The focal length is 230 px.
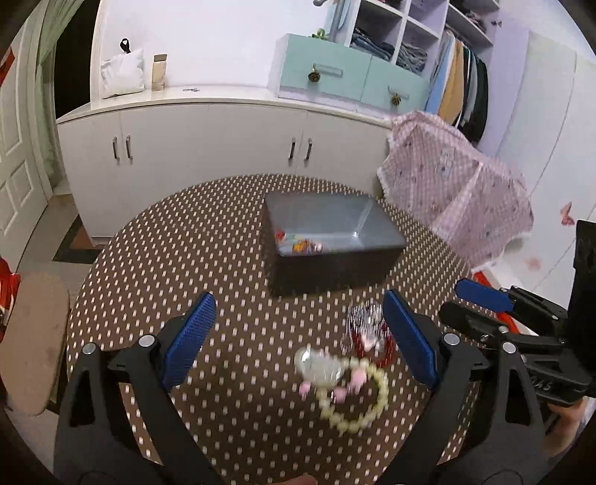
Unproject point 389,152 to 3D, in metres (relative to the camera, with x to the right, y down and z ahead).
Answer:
(0.420, -0.365, 0.979)

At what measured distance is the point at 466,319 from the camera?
0.359 feet

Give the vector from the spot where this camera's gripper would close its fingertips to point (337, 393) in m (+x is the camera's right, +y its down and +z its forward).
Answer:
(0.032, 0.098, 0.024)

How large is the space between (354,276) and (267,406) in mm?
153

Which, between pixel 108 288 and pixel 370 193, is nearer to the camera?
pixel 108 288

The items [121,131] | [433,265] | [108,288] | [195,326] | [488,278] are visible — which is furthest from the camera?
[488,278]

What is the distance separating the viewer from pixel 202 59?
2.878ft

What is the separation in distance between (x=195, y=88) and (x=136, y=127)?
35.5 cm

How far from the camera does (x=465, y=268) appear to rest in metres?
0.317

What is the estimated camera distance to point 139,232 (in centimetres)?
24.8

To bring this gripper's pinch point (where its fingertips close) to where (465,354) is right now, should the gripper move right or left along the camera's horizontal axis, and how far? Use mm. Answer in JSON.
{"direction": "right", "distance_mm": 57}

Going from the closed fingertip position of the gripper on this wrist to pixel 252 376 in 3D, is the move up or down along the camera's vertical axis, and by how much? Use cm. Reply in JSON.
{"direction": "down", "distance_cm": 8.4}

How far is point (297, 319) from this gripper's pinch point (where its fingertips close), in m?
0.095

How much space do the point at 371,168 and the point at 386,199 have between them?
0.165 m

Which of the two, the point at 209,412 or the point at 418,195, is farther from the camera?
the point at 418,195

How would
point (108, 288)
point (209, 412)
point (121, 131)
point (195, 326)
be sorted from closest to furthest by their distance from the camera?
point (195, 326) < point (209, 412) < point (108, 288) < point (121, 131)

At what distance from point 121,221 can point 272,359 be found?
1.126 metres

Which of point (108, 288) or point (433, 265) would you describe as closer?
point (108, 288)

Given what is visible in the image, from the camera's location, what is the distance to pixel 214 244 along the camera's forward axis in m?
0.261

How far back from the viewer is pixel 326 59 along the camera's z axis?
2.419ft

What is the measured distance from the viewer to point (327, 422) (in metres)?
0.137

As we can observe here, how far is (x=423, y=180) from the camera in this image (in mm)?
828

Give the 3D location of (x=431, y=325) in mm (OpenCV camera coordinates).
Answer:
(54, 38, 78)

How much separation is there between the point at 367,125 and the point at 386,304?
0.941 m

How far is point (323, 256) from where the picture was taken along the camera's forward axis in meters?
0.196

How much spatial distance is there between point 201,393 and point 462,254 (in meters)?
1.084

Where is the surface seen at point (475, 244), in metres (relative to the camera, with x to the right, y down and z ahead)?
(0.793, 0.059, 0.822)
